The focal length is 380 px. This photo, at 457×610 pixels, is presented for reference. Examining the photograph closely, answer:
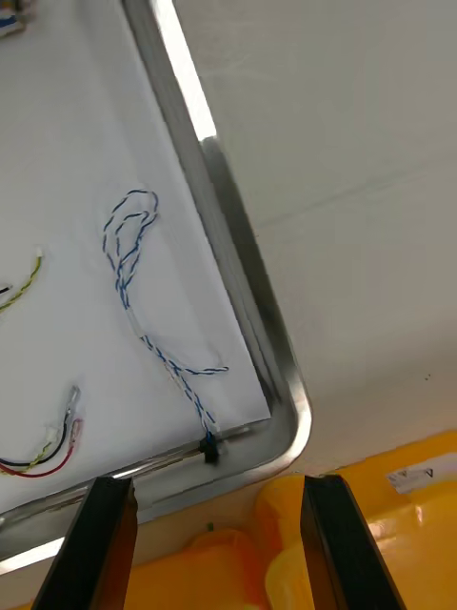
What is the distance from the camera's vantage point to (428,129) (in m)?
0.23

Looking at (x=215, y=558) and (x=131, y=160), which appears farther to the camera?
(x=215, y=558)

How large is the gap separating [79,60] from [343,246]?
189mm

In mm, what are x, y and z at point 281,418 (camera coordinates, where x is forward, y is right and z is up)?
(240, 39, -73)

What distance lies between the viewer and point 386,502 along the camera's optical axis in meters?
0.21

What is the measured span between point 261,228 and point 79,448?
18.8 centimetres

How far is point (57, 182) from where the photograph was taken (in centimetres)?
22.0

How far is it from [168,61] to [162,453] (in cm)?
23.4

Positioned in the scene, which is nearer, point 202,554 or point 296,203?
point 296,203

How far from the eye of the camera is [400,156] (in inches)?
9.13

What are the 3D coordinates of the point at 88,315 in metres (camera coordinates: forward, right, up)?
(0.235, -0.083, -0.006)

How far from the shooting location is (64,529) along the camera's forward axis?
236 millimetres

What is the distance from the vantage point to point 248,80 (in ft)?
0.72

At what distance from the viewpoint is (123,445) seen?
25.2 cm

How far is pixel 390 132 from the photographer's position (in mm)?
229

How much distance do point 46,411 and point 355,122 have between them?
0.27 metres

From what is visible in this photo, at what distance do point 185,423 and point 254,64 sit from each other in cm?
22.7

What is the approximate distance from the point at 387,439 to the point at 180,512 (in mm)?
158

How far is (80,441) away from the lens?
0.818 feet

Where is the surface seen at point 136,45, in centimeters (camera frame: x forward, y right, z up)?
(20.9, -4.7, 14.6)

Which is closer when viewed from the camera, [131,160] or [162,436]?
[131,160]
